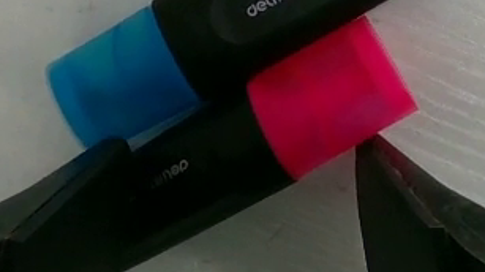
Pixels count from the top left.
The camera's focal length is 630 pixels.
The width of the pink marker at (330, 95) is 2.3 cm.
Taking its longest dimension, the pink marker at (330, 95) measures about 6.7 cm.
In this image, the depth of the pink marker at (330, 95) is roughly 13.6 cm.
